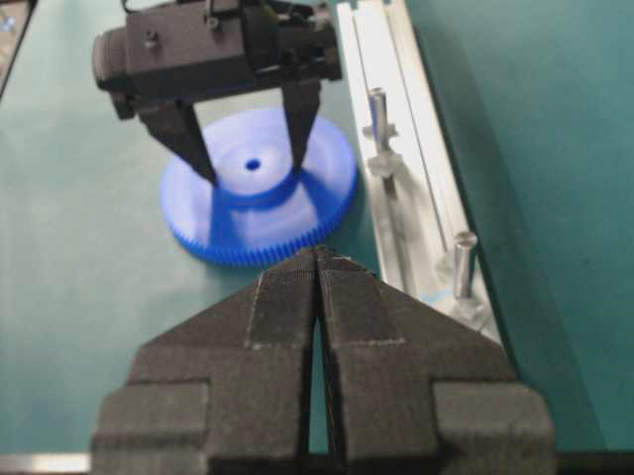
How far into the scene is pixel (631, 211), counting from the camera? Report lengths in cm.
39.4 cm.
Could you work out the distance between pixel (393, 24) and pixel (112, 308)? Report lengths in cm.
30.4 cm.
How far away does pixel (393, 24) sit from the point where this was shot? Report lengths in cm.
50.9 cm.
